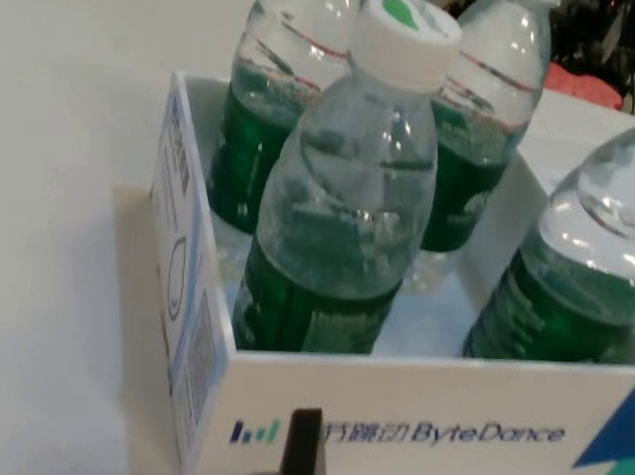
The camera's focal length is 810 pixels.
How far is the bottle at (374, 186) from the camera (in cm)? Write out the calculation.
Actual span: about 5.3 cm
Edge pixels: (280, 159), (429, 202)
Span in the image = sqrt((429 - 280)^2 + (202 - 159)^2) = 155 px
Depth = focal length * actual span / span in the image = 810 * 5.3 / 155 = 27.7 cm
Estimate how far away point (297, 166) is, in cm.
27.4
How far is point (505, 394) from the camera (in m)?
0.33
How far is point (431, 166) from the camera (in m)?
0.28
